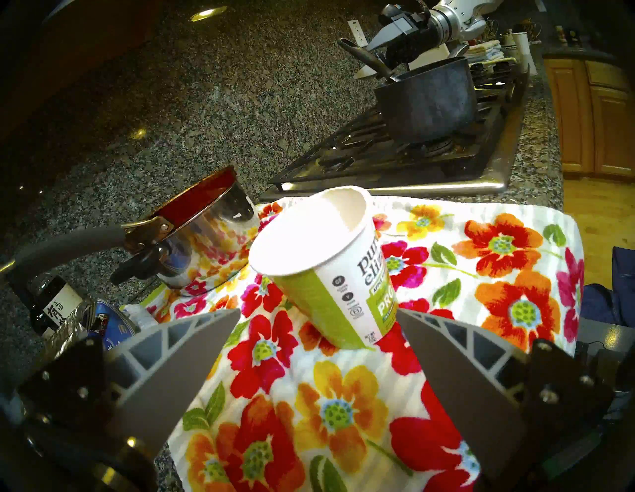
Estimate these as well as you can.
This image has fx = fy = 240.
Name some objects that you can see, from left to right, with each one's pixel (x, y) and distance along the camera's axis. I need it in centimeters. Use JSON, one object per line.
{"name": "blue metal can", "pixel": [108, 324], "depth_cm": 23.5}
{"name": "stainless steel saucepan", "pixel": [203, 236], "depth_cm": 30.4}
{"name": "floral dish towel", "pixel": [281, 407], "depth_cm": 15.7}
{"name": "white and green paper cup", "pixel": [338, 283], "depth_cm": 12.9}
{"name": "black cooking pot", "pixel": [430, 102], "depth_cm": 29.7}
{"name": "gas stovetop", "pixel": [478, 158], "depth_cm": 25.8}

